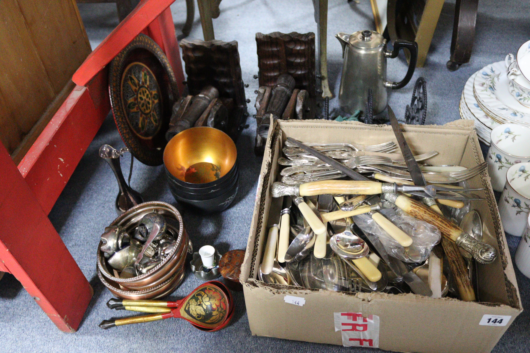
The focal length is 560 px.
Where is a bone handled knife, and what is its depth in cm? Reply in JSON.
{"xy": [432, 203], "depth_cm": 82.8}
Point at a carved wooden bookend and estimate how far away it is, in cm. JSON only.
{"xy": [218, 76], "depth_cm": 116.9}
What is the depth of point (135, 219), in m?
0.93
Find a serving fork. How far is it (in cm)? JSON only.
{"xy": [352, 146], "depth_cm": 91.8}
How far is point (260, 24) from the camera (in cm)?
158.7
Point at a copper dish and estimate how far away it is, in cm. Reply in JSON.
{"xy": [159, 272], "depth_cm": 83.6}
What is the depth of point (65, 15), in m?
1.06
